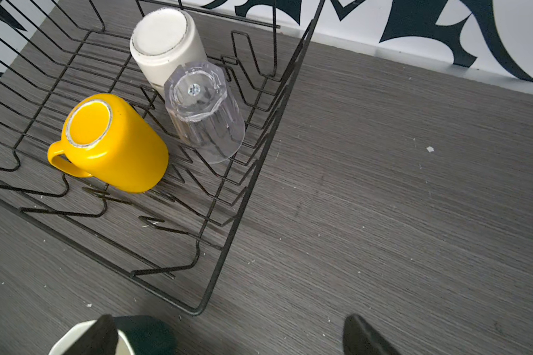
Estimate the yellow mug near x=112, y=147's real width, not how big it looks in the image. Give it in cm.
7.4 centimeters

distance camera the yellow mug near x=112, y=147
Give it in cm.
25.8 centimeters

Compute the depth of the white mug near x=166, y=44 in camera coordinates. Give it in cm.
30.2 centimeters

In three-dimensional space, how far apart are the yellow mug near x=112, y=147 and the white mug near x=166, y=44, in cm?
12.5 centimeters

